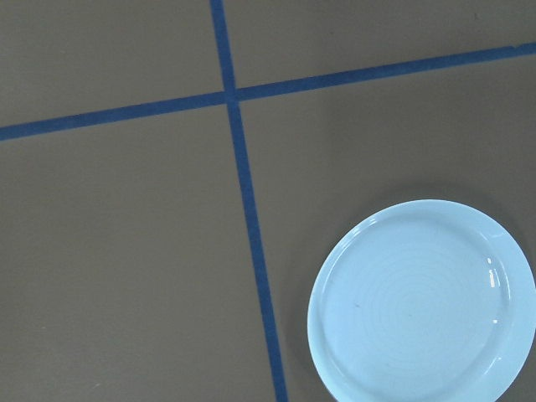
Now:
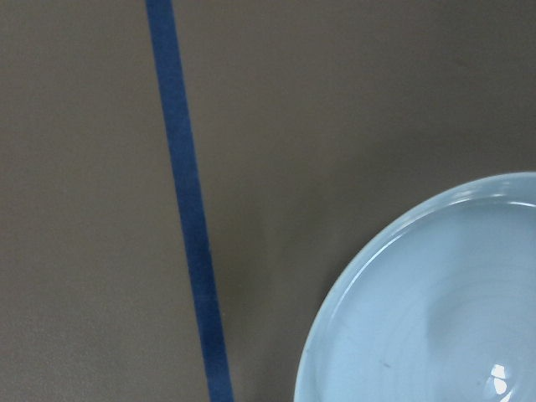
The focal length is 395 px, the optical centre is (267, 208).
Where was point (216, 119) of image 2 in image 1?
[261, 184]
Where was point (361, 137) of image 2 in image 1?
[336, 189]
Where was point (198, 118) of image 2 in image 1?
[252, 184]
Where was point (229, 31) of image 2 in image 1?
[266, 140]
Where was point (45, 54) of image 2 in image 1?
[177, 157]
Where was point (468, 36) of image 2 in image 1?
[390, 133]
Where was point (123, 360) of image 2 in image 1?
[217, 310]
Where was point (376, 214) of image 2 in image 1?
[347, 229]
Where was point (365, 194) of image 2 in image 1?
[340, 218]
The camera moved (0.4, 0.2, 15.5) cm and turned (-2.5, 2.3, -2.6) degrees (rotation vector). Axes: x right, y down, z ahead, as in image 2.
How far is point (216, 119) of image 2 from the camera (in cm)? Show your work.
Same point in image 1: (261, 184)
Lens distortion: small
Corrected for the turn = (261, 184) rotated by (2.5, -2.3, 2.6) degrees = (247, 166)
Shift in y = 166 - 119 = 47 px
Pixels from centre = 166 - 208 = -42 px
Depth = (focal length × move down - pixels from centre × move ahead) / shift = (395 × 0.2 - (-42) × 15.5) / 47 = (79 - (-651)) / 47 = 730 / 47 = 15.5 cm
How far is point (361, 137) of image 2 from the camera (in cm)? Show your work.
Same point in image 1: (336, 189)
Lens distortion: small
Corrected for the turn = (336, 189) rotated by (2.5, -2.3, 2.6) degrees = (321, 175)
Shift in x = 321 - 361 = -40 px
Pixels from centre = 321 - 267 = 54 px
Depth = (focal length × move right - pixels from centre × move ahead) / shift = (395 × 0.4 - 54 × 15.5) / (-40) = (158 - 837) / (-40) = -679 / (-40) = 17.0 cm
